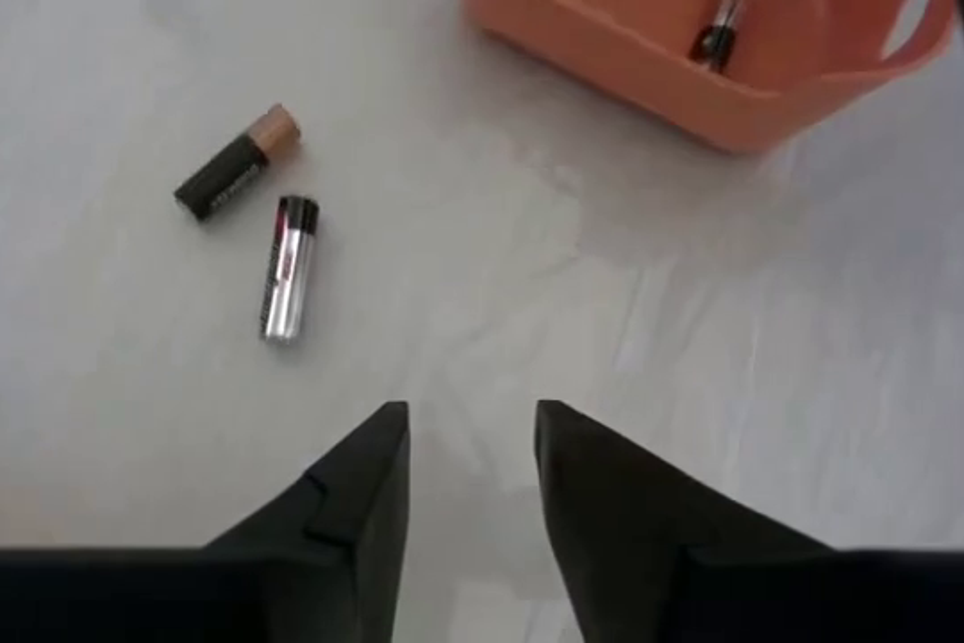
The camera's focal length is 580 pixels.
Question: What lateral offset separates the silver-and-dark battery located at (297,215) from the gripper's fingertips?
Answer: Left 0.05 metres

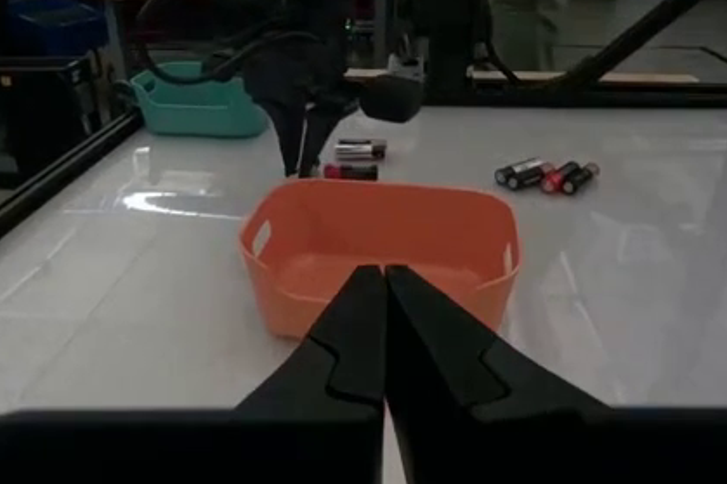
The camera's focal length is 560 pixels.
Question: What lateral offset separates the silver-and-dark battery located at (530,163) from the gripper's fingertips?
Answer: Right 0.17 metres

